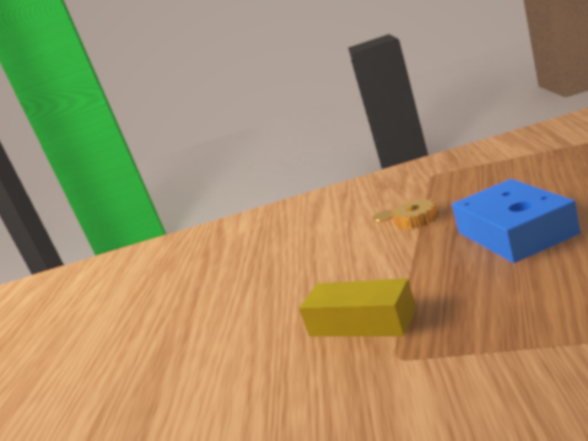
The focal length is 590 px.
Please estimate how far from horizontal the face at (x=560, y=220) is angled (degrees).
roughly 90 deg
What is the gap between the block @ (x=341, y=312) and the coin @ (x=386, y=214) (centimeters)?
roughly 15.0cm
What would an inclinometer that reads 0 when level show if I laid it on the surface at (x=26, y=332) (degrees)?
roughly 0 deg
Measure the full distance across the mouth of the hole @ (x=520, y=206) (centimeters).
roughly 1.7cm
